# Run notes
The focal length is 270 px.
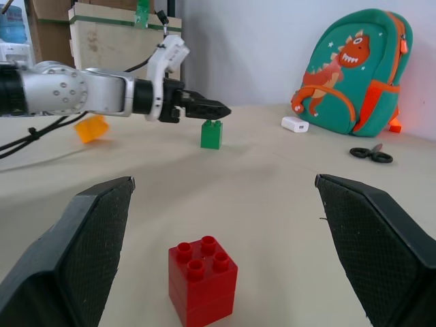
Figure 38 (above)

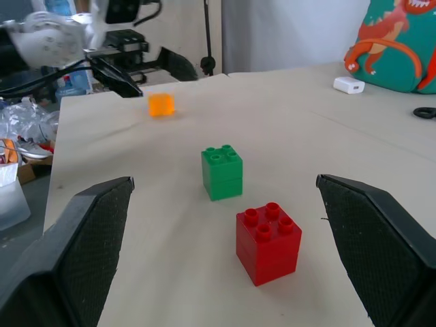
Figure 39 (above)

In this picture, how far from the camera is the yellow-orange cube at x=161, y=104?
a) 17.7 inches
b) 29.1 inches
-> a) 17.7 inches
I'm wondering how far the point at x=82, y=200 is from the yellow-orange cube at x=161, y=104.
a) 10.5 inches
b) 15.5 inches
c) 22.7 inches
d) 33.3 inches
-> b) 15.5 inches
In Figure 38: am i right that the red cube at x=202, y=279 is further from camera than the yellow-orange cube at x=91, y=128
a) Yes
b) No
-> b) No
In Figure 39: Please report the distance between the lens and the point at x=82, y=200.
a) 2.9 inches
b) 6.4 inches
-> a) 2.9 inches
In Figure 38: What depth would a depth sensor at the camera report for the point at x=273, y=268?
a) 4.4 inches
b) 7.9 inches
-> b) 7.9 inches
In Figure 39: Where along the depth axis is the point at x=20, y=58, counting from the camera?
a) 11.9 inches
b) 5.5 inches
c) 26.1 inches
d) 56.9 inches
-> a) 11.9 inches
